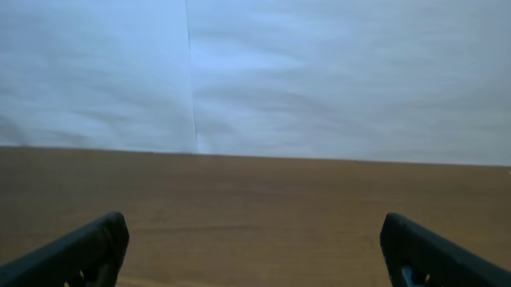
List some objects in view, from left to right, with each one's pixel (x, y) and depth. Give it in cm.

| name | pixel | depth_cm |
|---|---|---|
| white paper sheet | [110, 74] | 64.4 |
| white paper sheet | [429, 81] | 56.8 |

